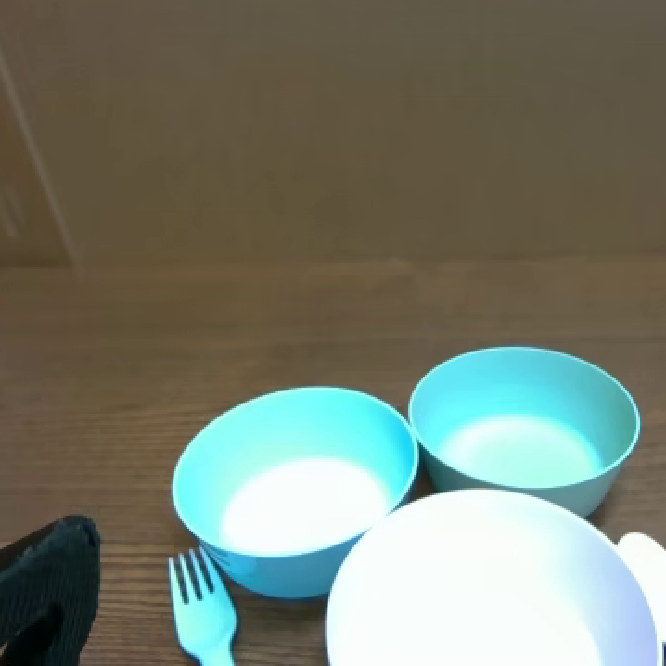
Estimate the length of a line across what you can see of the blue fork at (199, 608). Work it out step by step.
True size ≈ 2.5 cm
Edges: (176, 612), (231, 604)
Size in the image = √((231 - 176)² + (612 - 604)²) = 56 px
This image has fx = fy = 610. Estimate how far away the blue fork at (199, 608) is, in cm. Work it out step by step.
Distance from the camera = focal length × true size / size in the image = 610 × 2.5 / 56 = 27.2 cm
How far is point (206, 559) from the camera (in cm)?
29.6
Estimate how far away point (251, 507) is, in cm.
32.6
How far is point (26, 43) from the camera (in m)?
0.546
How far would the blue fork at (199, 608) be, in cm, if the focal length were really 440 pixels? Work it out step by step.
Distance from the camera = focal length × true size / size in the image = 440 × 2.5 / 56 = 19.6 cm
